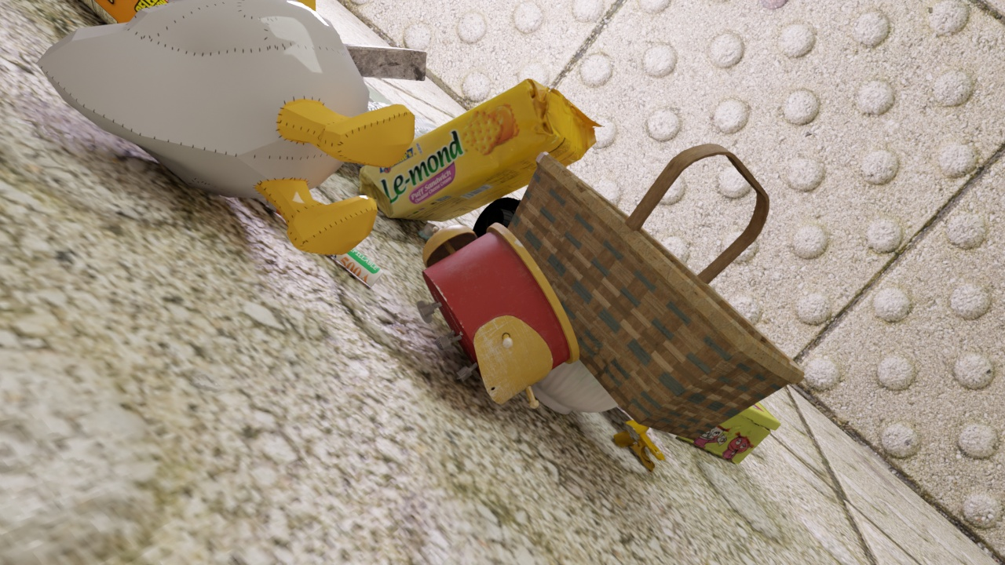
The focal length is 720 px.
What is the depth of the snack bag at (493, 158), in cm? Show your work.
Edge pixels: (380, 211), (576, 107)
True span ≈ 24.1 cm
Span in pixels = √((576 - 380)² + (211 - 107)²) = 222 px
Distance from the camera = focal length × true span / span in pixels = 720 × 24.1 / 222 = 78.2 cm
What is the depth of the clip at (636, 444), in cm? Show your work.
Edge pixels: (625, 429), (665, 460)
True span ≈ 4.6 cm
Span in pixels = √((665 - 625)² + (460 - 429)²) = 51 px
Distance from the camera = focal length × true span / span in pixels = 720 × 4.6 / 51 = 64.9 cm
